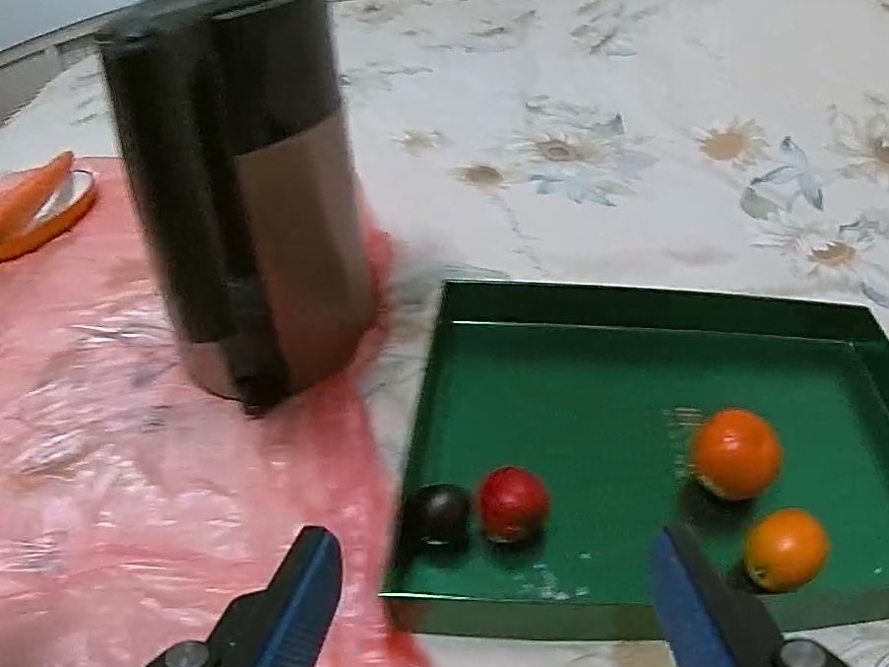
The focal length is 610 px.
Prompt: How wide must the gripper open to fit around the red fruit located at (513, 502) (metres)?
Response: 0.033

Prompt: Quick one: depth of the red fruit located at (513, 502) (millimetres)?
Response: 260

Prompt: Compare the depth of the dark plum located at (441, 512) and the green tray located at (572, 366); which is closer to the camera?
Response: dark plum

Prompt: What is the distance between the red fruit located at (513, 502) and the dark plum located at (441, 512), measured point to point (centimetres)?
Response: 3.2

